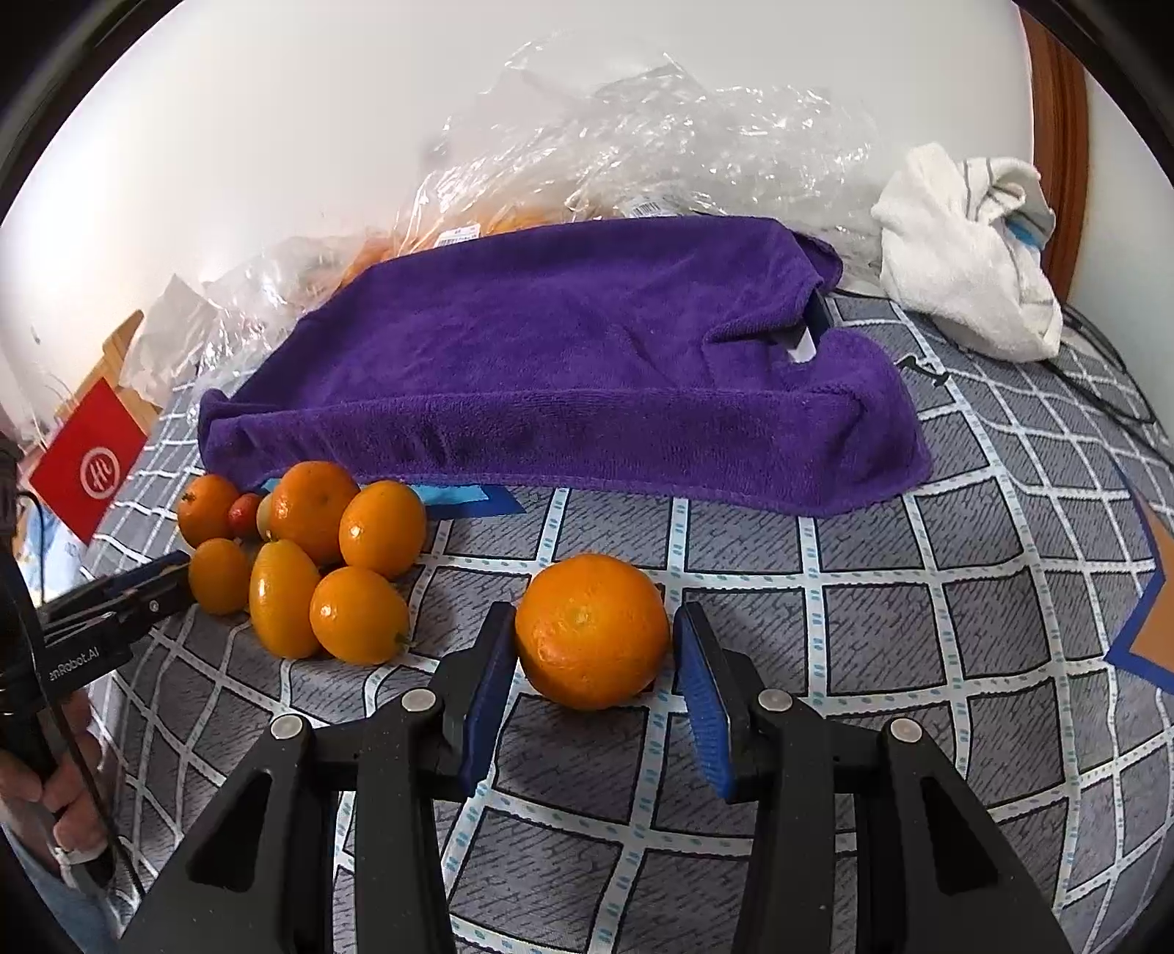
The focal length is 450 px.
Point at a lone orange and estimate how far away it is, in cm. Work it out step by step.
Location: (590, 631)
Endpoints: (518, 651), (666, 612)
Size in pixels = √((666 - 518)² + (651 - 612)²) = 153 px
Physical size ≈ 3.8 cm
Depth = focal length × physical size / size in pixels = 450 × 3.8 / 153 = 11.2 cm
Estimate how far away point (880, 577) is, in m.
0.117
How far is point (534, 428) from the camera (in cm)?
15.1
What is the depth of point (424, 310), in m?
0.294
